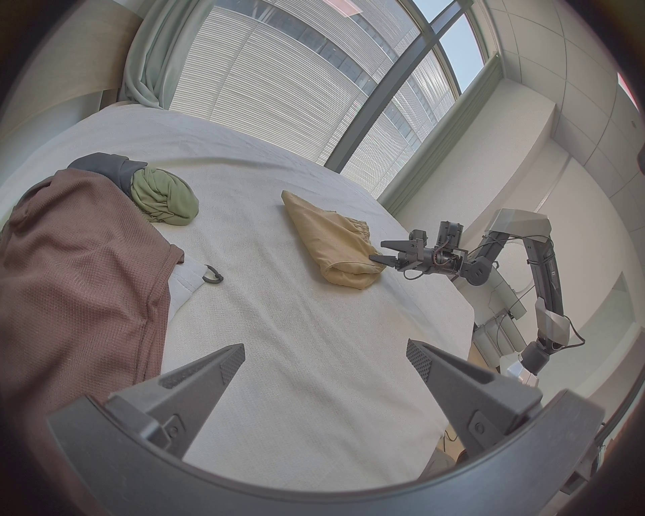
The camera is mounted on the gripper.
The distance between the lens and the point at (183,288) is 16 centimeters.
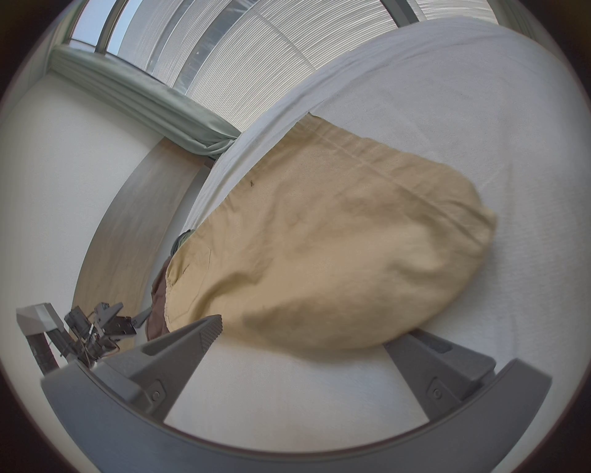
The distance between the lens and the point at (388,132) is 12 centimeters.
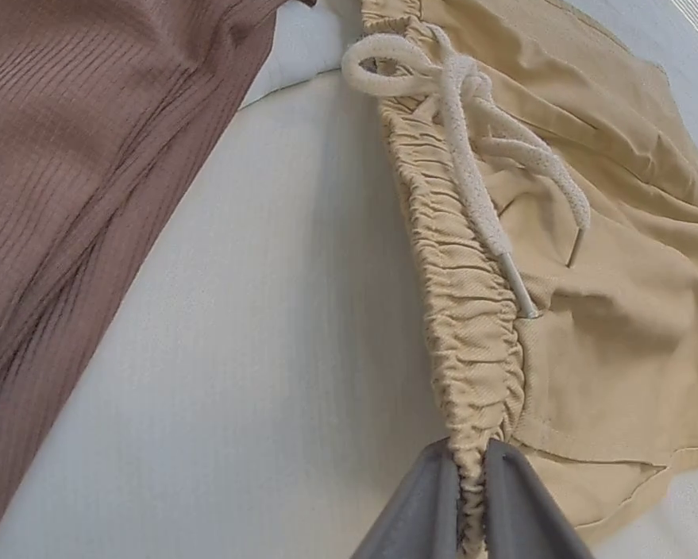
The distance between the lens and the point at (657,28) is 55 centimeters.
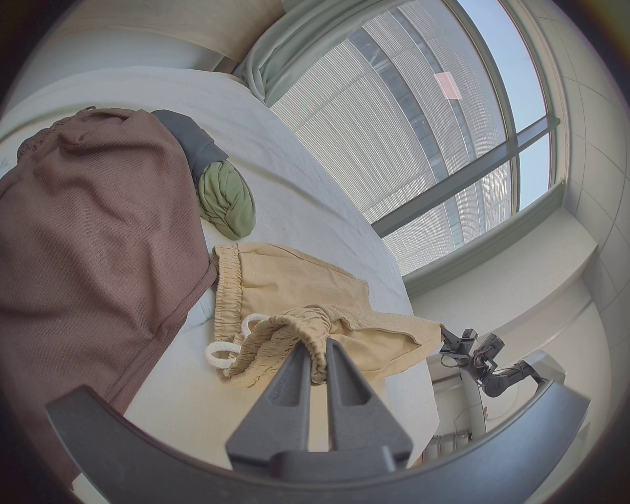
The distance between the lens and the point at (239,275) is 19 centimeters.
